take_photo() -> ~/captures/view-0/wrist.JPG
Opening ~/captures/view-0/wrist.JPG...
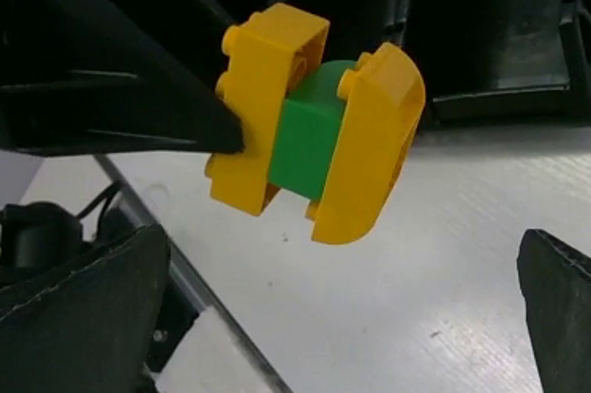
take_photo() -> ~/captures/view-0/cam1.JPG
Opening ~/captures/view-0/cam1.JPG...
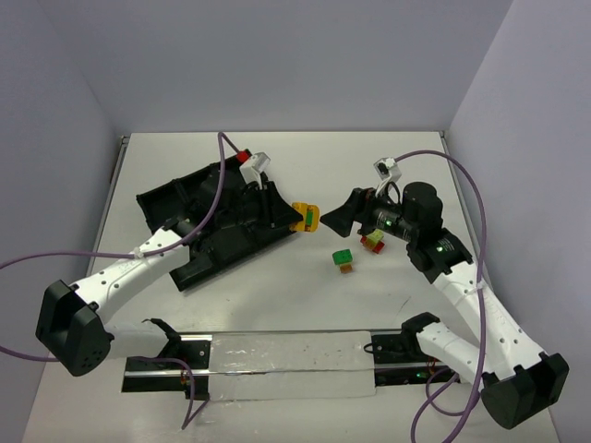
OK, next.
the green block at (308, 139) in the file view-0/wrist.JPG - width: 18 mm
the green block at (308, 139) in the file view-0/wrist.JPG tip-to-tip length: 41 mm
